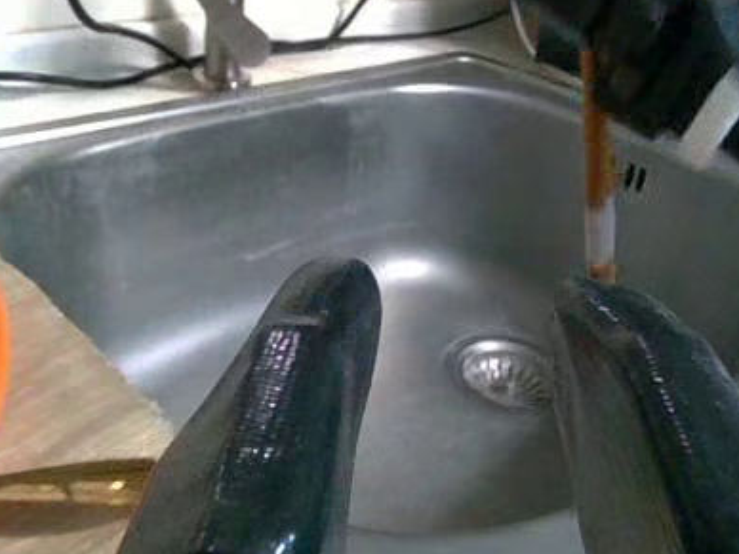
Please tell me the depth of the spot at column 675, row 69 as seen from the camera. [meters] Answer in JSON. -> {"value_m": 0.239}
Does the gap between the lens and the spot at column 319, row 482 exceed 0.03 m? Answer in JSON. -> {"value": true}
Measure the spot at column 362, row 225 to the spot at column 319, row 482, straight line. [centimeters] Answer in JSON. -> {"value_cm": 61.7}
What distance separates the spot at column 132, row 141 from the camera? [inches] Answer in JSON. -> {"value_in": 19.1}
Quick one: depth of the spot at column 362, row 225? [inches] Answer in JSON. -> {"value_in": 26.7}
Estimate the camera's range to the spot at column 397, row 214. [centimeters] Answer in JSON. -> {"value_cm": 69.2}
